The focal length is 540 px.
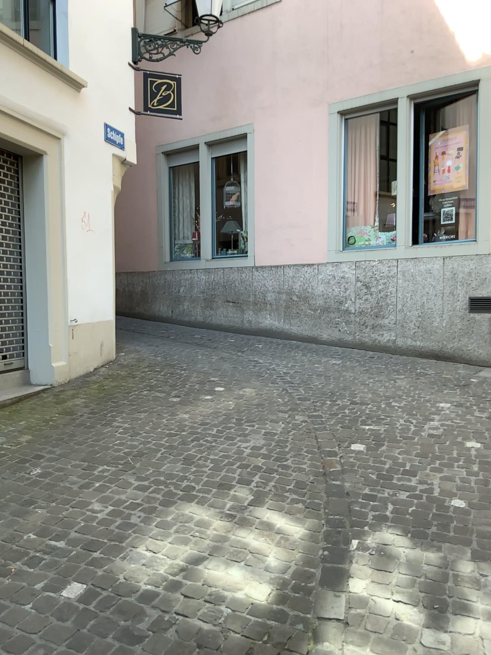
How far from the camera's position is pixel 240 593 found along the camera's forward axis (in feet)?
7.16

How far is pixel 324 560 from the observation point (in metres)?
2.41

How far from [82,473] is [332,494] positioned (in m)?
1.51

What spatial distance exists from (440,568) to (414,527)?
0.34 metres

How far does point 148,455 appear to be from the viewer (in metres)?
3.59

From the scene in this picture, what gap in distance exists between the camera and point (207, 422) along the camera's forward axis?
4238mm

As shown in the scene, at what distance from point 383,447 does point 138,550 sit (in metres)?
1.90

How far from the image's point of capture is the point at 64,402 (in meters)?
4.75

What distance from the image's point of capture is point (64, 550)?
2467 millimetres

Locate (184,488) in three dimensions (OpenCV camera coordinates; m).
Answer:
(-0.36, 0.93, 3.11)

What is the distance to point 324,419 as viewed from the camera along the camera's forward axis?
14.1 ft

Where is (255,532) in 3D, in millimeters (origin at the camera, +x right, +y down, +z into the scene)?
(45, 1006, 2641)

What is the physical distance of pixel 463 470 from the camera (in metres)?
3.28

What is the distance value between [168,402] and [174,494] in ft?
5.74

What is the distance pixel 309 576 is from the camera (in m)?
2.30

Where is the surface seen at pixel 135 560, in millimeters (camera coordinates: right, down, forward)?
(-491, 1037, 2395)

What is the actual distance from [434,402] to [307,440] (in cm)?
142
